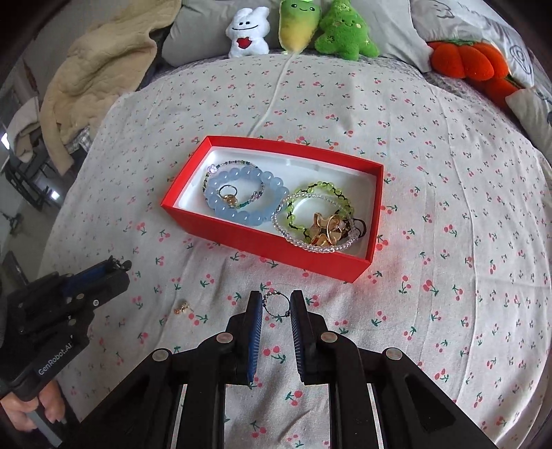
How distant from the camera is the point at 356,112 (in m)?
0.249

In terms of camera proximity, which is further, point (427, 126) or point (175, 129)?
point (175, 129)

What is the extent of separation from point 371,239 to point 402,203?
0.321 ft

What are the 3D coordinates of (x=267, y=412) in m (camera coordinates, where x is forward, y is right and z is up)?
(0.130, -0.008, -0.135)

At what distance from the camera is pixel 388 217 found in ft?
0.637

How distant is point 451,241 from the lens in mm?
171

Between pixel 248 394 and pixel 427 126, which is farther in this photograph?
pixel 427 126

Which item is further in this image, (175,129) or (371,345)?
(175,129)

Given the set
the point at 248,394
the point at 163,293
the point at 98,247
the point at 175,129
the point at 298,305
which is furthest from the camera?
the point at 175,129

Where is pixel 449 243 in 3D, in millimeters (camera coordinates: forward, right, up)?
(171, 182, -1)

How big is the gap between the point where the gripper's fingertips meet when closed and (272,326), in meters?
0.048

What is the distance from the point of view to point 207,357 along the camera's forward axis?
62 mm

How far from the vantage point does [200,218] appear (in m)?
0.158

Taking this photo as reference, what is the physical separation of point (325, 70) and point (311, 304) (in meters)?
0.376

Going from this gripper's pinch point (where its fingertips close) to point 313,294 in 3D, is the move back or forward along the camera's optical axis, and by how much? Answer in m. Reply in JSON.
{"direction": "forward", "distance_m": 0.043}

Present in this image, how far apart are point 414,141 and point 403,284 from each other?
0.214 m

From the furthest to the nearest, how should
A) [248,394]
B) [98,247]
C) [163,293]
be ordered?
[98,247], [163,293], [248,394]

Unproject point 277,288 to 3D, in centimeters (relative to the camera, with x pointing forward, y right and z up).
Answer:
(17.8, 0.0, -3.9)

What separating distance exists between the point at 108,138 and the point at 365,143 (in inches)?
24.55

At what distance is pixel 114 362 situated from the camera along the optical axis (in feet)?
0.495

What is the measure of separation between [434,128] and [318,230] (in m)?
0.291

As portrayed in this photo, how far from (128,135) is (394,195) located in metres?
0.543

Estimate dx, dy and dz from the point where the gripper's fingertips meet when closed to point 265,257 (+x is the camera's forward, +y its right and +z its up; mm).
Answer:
(58, -11, 24)

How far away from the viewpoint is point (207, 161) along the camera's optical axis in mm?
200

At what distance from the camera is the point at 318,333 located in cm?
7.9

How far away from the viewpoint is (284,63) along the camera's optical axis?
0.299 m

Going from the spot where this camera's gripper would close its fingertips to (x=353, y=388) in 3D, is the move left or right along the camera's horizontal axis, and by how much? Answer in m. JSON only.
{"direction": "right", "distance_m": 0.021}
